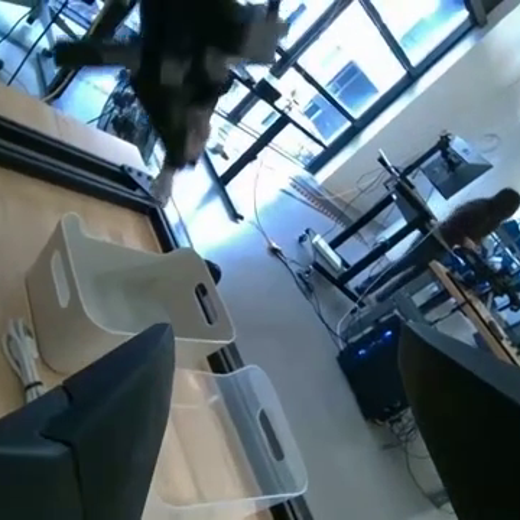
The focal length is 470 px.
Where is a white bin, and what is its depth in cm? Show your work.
Location: (107, 289)
Opposite edges: (29, 294), (214, 288)
Apparent size = sqrt((214 - 29)^2 + (294 - 288)^2) = 185 px
Real size: about 20.7 cm
Depth = focal length * real size / apparent size = 470 * 20.7 / 185 = 52.6 cm
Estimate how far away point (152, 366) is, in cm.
8.7
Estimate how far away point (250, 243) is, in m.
3.27
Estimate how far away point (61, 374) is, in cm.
42.7
